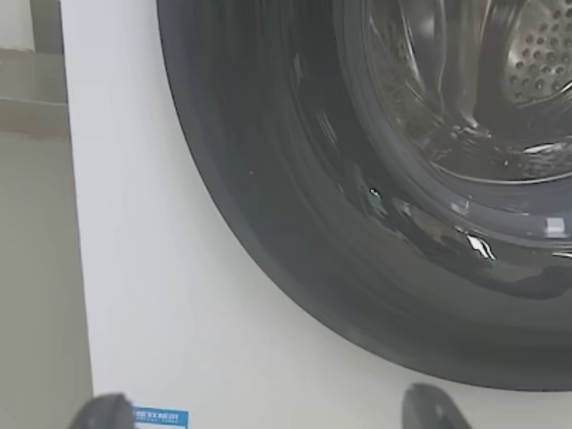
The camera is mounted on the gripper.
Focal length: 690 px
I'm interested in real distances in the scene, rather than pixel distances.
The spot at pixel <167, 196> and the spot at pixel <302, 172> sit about 9.0 cm from each other.
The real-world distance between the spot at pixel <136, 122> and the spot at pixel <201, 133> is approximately 4.9 cm.
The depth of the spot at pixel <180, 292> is 47.8 cm.
